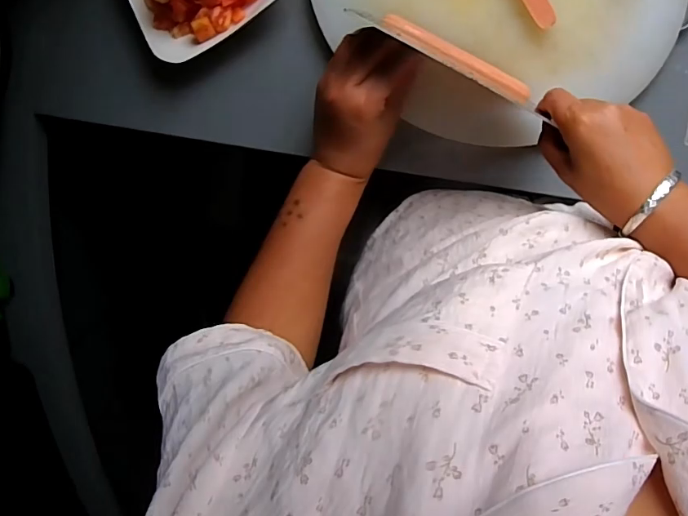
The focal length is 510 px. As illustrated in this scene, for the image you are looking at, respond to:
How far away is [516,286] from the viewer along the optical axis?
0.245 m

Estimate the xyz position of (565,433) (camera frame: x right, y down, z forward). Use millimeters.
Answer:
(79, 70, 170)

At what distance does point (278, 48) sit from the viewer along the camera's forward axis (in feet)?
1.552

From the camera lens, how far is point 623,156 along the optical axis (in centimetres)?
29.6

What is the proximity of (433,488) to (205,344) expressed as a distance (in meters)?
0.224

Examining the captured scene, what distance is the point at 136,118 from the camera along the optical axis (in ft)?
1.731

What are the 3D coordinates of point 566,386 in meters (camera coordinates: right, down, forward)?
(0.088, 0.056, 0.190)

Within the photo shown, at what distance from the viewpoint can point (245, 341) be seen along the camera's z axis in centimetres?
34.9

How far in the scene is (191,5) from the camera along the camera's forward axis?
0.434 m

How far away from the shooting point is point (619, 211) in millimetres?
306

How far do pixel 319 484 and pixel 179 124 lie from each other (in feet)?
1.438

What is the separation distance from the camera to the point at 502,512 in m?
0.147

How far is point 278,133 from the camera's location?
51.1cm

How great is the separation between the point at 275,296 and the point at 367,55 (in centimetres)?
20.5

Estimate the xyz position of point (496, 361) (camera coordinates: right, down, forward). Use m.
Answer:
(0.063, 0.046, 0.207)

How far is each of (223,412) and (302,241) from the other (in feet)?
0.549

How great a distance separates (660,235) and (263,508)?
293mm

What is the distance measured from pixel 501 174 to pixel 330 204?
24.7cm
